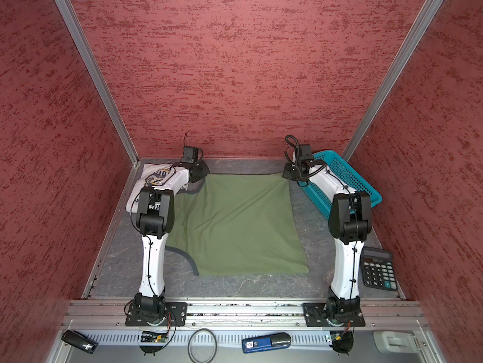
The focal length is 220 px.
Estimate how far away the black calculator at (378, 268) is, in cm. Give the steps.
Physical size ≈ 15.2 cm
Edge pixels: (374, 248), (381, 288)
Apparent size = √((381 - 374)² + (288 - 248)²) = 41 px
Depth = focal length · physical size / apparent size = 220 · 15.2 / 41 = 81.6 cm
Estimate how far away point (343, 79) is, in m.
0.92
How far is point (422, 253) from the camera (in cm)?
76.9
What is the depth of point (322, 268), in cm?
87.6
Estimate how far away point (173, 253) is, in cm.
89.0
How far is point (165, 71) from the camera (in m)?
0.89
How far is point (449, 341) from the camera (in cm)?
67.0
